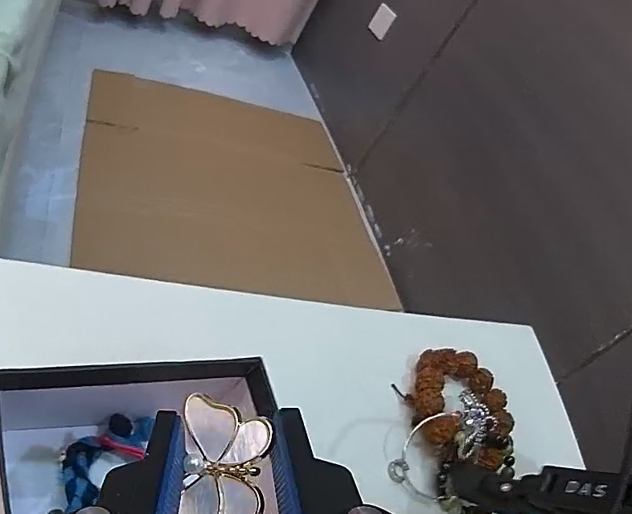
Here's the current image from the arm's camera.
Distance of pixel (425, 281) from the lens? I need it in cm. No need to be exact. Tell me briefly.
From where the picture was taken, pixel (425, 281) is about 103 centimeters away.
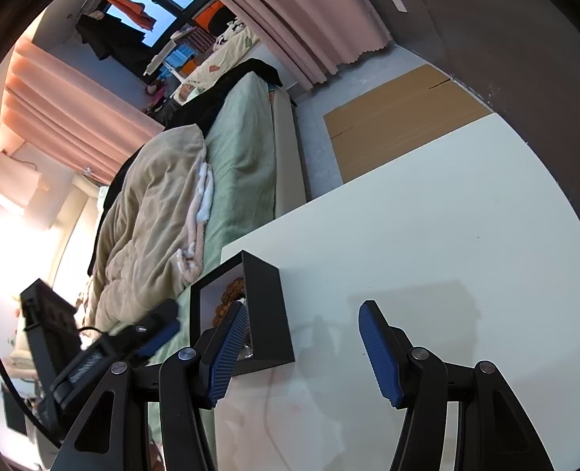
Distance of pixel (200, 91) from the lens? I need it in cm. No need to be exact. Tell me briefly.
From where the picture was taken, pixel (200, 91) is about 120 centimeters away.
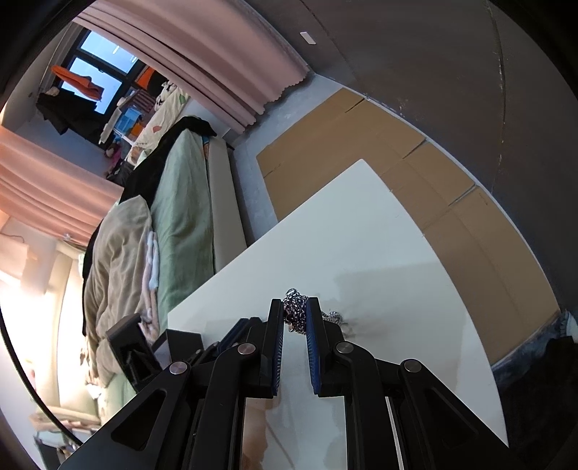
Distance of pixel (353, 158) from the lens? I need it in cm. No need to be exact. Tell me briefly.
From where the picture was taken, pixel (353, 158) is about 80 centimeters away.
